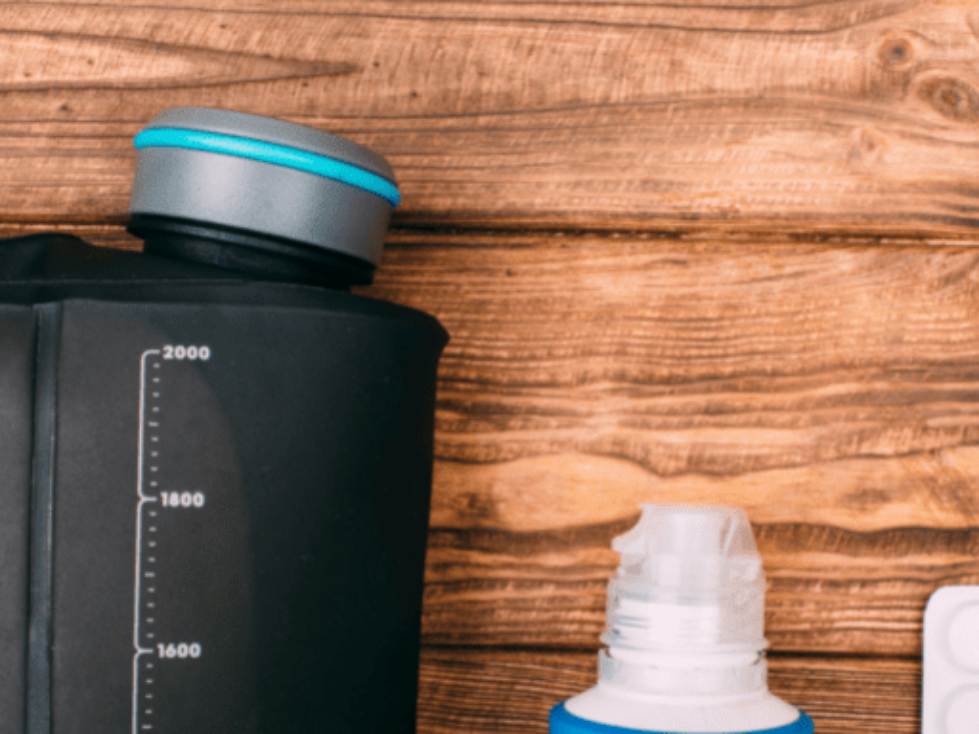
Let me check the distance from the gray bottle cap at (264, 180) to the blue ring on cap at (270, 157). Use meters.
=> About 0.004m
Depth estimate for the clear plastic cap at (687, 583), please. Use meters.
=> About 0.228m
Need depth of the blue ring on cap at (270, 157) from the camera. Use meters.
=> About 0.214m
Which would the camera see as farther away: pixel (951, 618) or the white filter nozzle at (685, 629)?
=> Pixel (951, 618)
